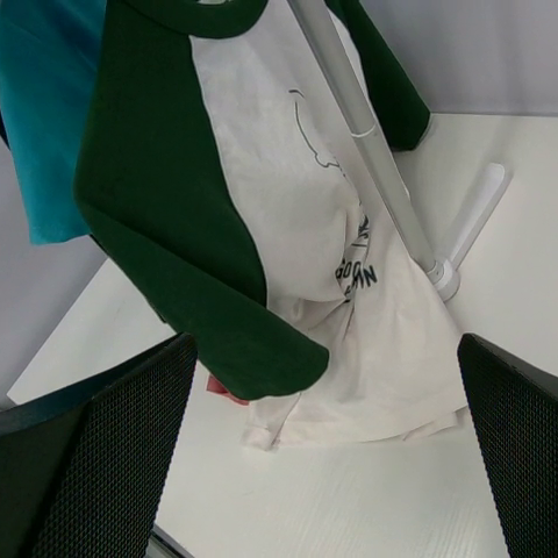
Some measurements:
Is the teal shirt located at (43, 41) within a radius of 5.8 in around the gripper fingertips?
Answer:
no
